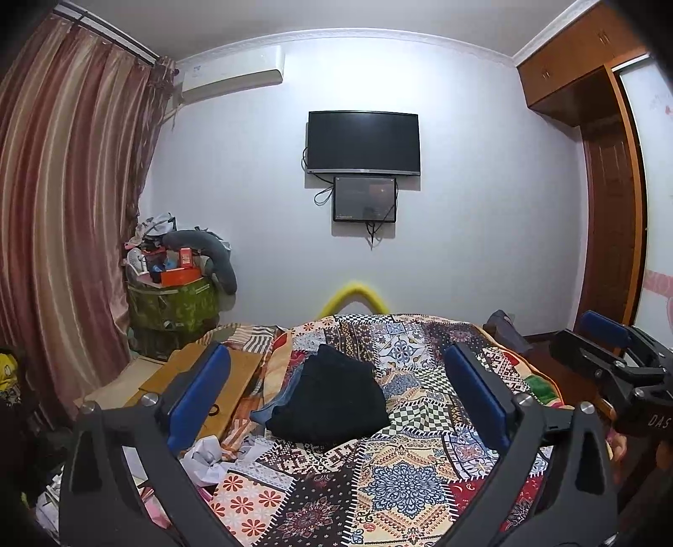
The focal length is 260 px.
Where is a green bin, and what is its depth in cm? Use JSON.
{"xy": [173, 307], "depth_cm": 133.0}
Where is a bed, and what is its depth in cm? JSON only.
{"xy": [404, 484], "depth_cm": 28.0}
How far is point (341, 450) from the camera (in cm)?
43.7
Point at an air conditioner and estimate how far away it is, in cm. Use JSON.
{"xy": [231, 76], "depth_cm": 135.3}
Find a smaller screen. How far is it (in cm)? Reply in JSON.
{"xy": [365, 199], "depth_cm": 155.4}
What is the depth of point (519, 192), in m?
1.545
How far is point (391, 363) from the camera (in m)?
0.819
